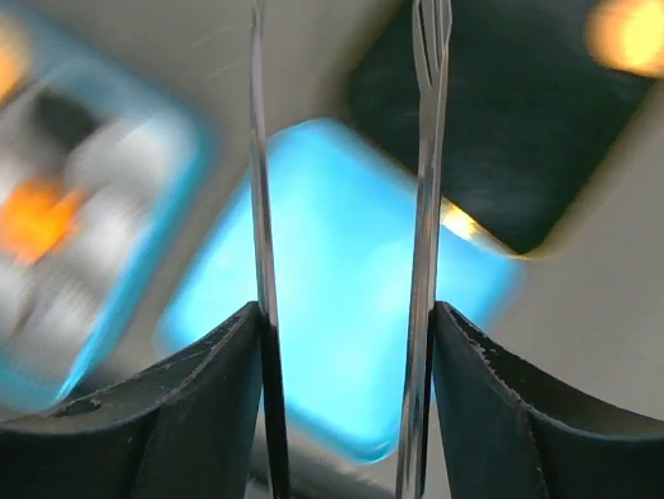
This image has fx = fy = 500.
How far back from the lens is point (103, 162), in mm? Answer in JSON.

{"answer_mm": 317}

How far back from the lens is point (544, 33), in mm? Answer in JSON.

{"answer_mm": 314}

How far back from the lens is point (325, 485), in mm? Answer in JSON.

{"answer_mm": 383}

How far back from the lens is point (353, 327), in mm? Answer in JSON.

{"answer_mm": 353}

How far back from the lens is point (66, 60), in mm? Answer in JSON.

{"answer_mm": 318}

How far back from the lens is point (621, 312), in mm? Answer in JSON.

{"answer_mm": 352}

